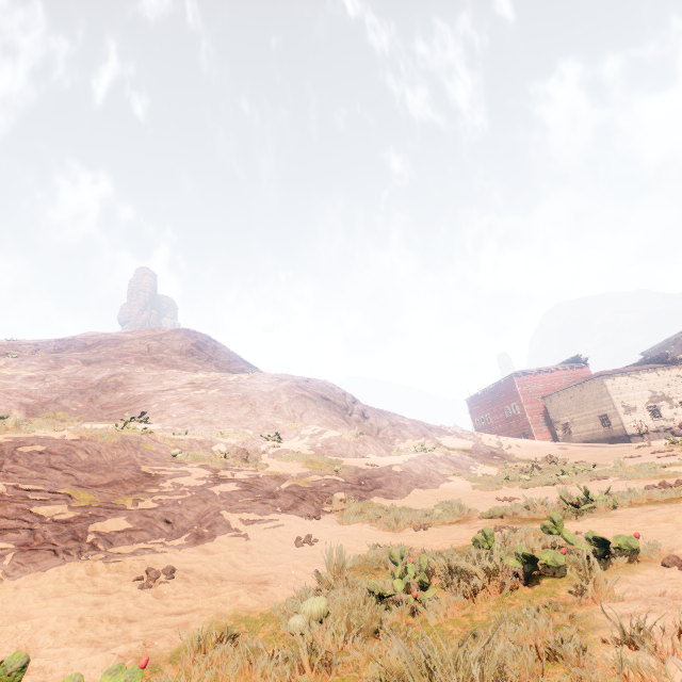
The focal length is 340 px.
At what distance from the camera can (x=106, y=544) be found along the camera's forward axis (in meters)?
5.87

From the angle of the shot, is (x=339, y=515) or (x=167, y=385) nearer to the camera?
(x=339, y=515)

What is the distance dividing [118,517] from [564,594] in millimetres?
7388

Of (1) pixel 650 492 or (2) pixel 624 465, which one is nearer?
(1) pixel 650 492

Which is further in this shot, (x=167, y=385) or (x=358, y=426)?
(x=358, y=426)

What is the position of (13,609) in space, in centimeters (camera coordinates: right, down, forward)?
(-381, 312, 397)

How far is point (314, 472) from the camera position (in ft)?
37.1

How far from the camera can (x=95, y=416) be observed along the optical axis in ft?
57.9

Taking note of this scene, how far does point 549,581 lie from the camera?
3.32 meters

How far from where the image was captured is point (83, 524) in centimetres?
616

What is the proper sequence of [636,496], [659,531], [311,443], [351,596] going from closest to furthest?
[351,596] < [659,531] < [636,496] < [311,443]

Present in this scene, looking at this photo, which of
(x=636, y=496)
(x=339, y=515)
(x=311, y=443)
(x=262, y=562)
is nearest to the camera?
(x=262, y=562)

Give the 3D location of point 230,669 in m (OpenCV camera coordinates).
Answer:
(-0.80, 2.39, 2.48)

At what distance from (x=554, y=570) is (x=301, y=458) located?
394 inches

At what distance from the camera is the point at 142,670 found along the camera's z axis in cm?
232

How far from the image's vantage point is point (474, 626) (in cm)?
270

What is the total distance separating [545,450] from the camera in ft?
94.4

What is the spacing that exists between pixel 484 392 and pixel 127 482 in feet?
185

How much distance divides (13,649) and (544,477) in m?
13.5

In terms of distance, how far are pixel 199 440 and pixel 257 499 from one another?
5.39 meters

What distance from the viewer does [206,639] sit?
2965 millimetres

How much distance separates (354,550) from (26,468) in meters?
7.23

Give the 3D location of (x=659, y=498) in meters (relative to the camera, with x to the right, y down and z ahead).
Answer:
(5.72, 2.83, 6.13)
